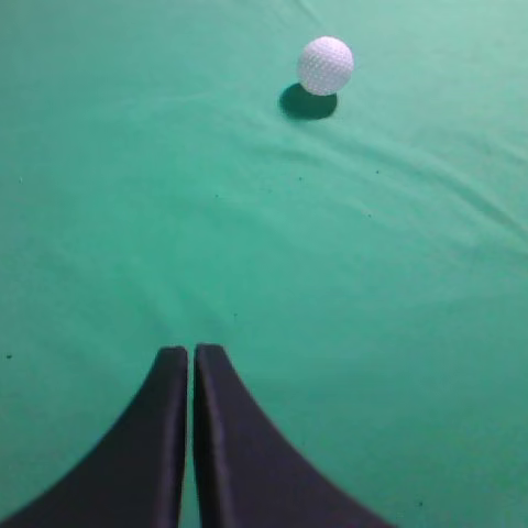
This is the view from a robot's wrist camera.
Does a 20 mm opening suffice to grasp the white ball @ (x=325, y=66) across its width? True or false?
=> False
Report the depth value at the white ball @ (x=325, y=66). (Unit: millimetres) Digits only.
=> 381
